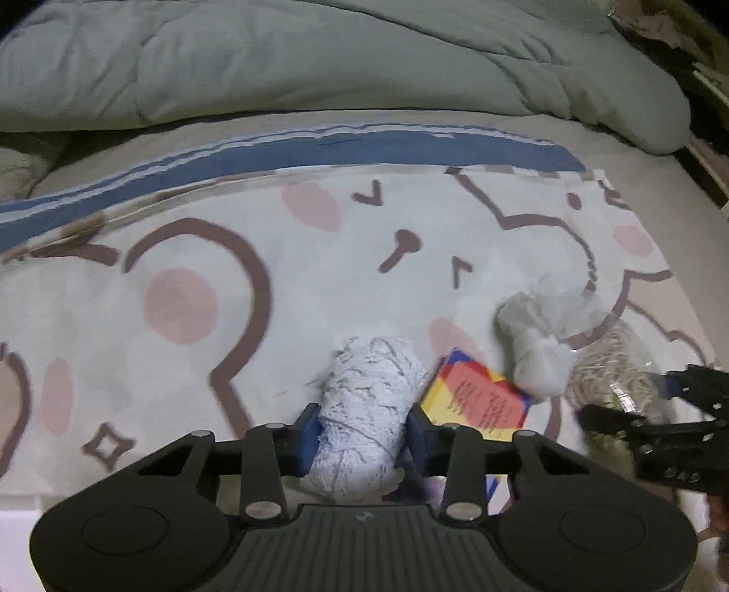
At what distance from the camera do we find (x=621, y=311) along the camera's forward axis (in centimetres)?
25.3

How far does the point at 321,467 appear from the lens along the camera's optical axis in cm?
12.5

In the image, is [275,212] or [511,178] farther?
[511,178]

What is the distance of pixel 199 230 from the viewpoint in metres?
0.18

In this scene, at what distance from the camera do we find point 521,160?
31.4cm

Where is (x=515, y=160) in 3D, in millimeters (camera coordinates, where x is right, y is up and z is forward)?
(164, 188, 310)

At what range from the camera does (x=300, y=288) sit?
0.620 feet

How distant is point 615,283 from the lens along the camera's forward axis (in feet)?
0.89

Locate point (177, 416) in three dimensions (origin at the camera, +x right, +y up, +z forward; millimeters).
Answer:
(-97, -43, 156)

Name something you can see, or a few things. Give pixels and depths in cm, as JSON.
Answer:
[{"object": "cartoon-printed cloth", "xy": [318, 273], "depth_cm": 19.4}, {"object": "yarn ball", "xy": [364, 410], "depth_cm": 13.4}]

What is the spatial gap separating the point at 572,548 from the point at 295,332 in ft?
0.53

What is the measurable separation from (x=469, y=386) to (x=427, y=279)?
0.07 m

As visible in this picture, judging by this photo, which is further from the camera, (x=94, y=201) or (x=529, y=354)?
(x=94, y=201)

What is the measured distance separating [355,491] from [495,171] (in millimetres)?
290

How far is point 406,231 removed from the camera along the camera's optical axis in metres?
0.22

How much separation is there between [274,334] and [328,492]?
9.0 cm

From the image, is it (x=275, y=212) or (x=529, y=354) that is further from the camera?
(x=275, y=212)

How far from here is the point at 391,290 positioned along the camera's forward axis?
0.20 meters
